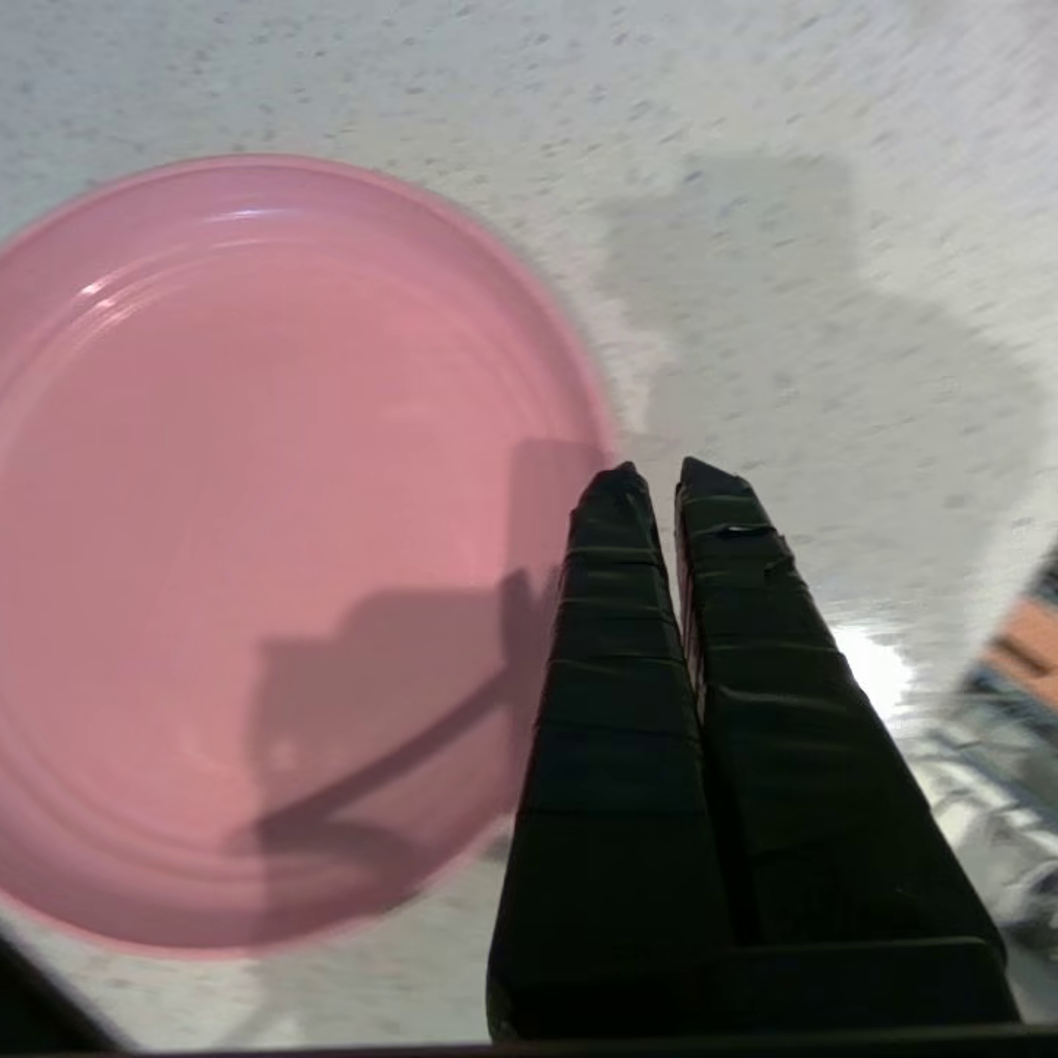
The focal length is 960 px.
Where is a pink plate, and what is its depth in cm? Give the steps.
Position in the image: (204, 542)
Endpoints: (102, 937), (312, 164)
Span in the image = sqrt((312 - 102)^2 + (937 - 164)^2) = 801 px
Physical span: about 21.0 cm
Depth = focal length * physical span / span in the image = 960 * 21.0 / 801 = 25.2 cm
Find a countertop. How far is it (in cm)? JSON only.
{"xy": [897, 178], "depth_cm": 27.6}
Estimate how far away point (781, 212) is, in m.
0.276
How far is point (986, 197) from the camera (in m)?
0.273
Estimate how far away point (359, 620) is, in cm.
25.5
